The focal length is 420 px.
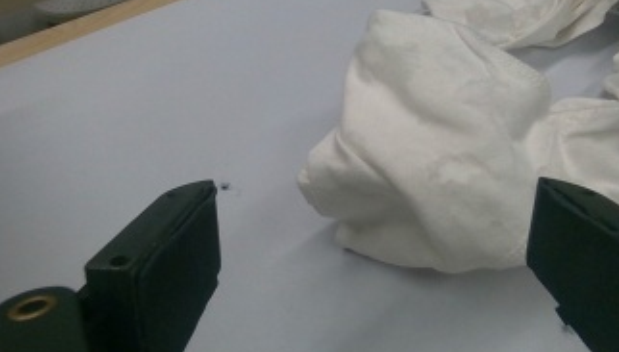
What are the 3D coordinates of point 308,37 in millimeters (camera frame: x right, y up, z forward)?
(0, 100, 303)

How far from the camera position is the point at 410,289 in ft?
0.534

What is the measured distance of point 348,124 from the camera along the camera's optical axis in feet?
0.431

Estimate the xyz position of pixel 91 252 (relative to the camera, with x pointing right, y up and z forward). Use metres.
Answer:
(-0.100, -0.036, 0.197)

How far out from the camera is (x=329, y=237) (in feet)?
0.605

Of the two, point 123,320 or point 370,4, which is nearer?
point 123,320

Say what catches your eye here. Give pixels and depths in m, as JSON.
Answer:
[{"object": "cloth", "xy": [460, 141], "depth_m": 0.131}]

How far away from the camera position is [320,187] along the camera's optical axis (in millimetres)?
147

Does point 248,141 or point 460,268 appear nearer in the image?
point 460,268

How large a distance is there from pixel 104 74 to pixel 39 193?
11.1 centimetres

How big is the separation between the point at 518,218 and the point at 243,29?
0.873 ft

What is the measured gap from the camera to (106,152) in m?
0.244

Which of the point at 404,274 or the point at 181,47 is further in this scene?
the point at 181,47

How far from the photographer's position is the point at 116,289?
0.066m

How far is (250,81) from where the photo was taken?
27.5cm

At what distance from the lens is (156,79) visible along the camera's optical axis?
290mm

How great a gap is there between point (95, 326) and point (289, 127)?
18.1cm

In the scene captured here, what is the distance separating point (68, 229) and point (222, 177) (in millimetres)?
77
